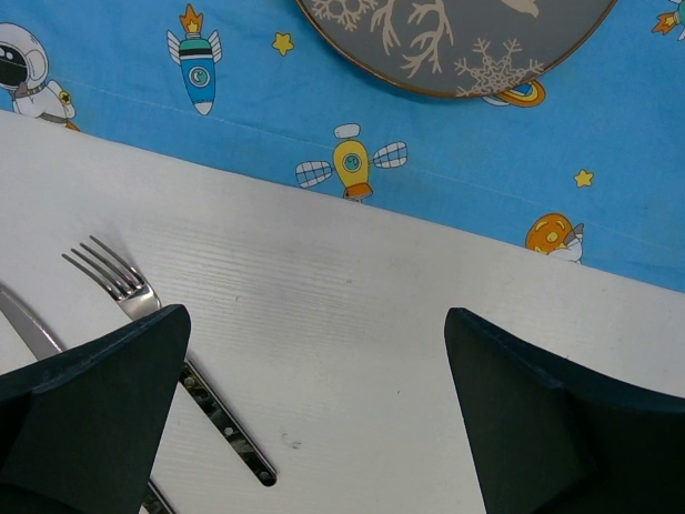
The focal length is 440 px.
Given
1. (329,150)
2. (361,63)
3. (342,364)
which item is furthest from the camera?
(342,364)

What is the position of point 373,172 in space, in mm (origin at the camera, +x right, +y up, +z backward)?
(19, 53, -275)

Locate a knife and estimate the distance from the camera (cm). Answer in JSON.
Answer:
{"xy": [21, 320], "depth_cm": 27.0}

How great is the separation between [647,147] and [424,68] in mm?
166

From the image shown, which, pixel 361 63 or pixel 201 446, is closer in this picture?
pixel 361 63

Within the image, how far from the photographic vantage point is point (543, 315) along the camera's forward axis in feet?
1.025

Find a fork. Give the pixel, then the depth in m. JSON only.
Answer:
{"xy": [121, 281], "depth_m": 0.272}

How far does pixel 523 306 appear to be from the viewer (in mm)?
309

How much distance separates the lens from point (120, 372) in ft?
0.330

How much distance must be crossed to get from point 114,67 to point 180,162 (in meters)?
0.062

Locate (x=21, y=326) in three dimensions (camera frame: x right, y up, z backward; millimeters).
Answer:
(-206, -45, -271)

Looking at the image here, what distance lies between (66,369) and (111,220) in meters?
0.201

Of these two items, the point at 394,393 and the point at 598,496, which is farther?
the point at 394,393

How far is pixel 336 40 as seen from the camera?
23.9 cm

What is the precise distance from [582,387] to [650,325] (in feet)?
1.018

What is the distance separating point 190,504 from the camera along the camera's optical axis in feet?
1.033

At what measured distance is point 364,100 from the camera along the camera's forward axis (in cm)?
26.4

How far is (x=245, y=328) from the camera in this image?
28.9 cm

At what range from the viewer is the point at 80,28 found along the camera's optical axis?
0.778 feet
